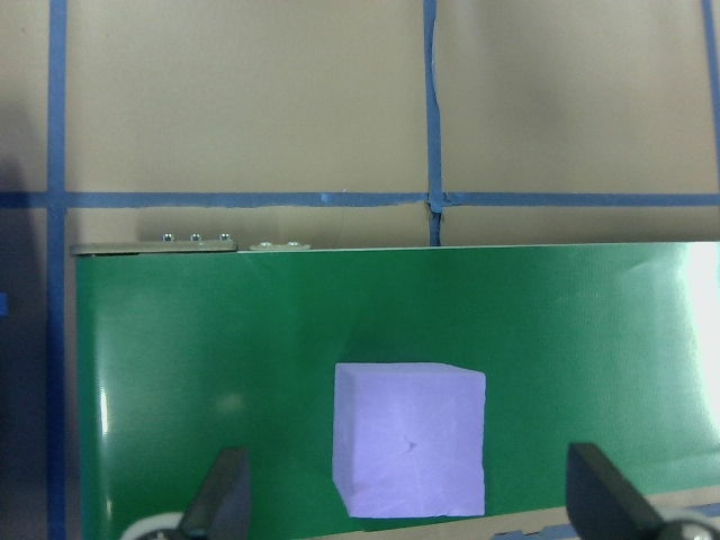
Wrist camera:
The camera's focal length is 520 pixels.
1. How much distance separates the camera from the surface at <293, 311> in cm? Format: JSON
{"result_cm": 27.1}
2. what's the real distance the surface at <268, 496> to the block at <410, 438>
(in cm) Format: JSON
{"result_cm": 9.1}
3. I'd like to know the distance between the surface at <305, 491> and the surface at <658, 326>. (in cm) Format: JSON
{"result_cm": 22.6}
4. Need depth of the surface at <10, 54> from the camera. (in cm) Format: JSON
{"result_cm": 32.1}
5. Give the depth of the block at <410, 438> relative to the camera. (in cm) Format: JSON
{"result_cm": 22.0}
